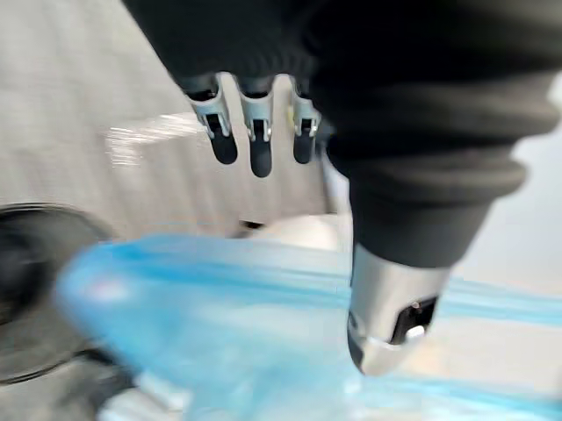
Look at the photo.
**Question:** How much further from the lens than pixel (32, 191) is pixel (101, 181)?
[a] 12.2 centimeters [b] 25.6 centimeters
**Answer:** a

**Question:** For this photo, is pixel (196, 51) or pixel (201, 157) closer to the camera?
[a] pixel (196, 51) [b] pixel (201, 157)
**Answer:** a

**Question:** Find the distance between pixel (9, 118) and the camera.
[a] 32.5 centimeters [b] 73.2 centimeters [c] 48.8 centimeters [d] 21.7 centimeters
**Answer:** c

**Question:** how far is pixel (201, 157) from pixel (9, 118) in real life
[a] 48.5 centimeters [b] 25.8 centimeters [c] 91.4 centimeters
**Answer:** a

